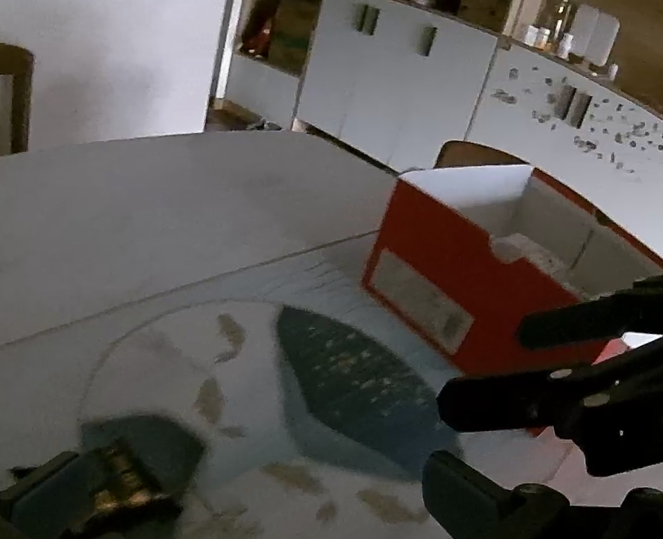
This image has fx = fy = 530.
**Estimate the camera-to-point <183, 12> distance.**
Roughly 1.22 metres

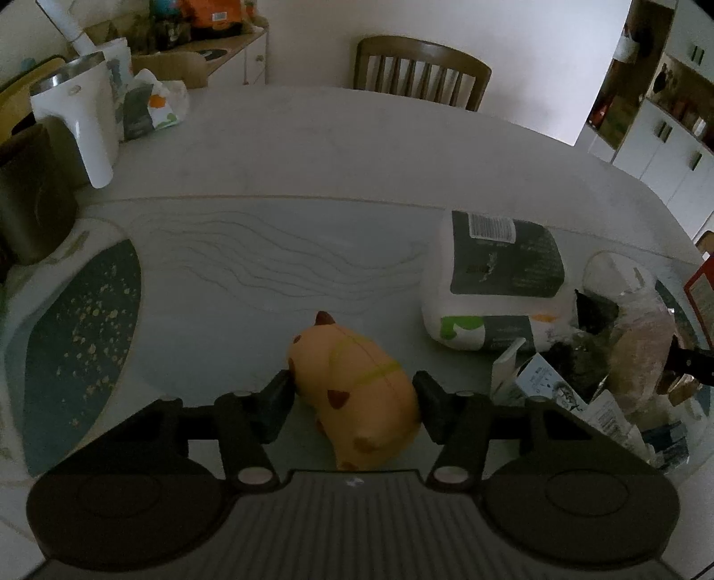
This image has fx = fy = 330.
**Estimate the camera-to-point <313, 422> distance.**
Roughly 0.17 metres

